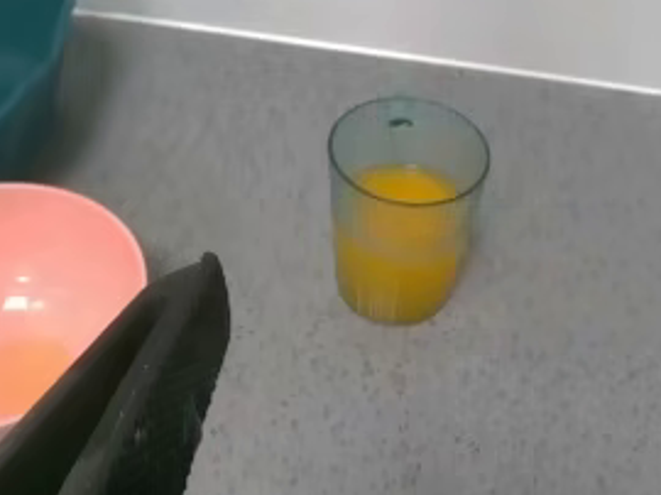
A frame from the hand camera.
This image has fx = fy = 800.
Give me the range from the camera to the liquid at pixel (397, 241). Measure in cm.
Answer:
41.0 cm.
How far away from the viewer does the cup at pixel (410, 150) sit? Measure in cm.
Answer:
45.0 cm.
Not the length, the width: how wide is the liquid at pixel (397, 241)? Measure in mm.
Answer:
70 mm.
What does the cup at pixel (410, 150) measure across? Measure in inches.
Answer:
2.9 in.
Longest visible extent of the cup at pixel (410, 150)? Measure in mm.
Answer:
125 mm.
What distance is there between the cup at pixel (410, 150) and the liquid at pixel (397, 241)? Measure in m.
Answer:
0.069 m.
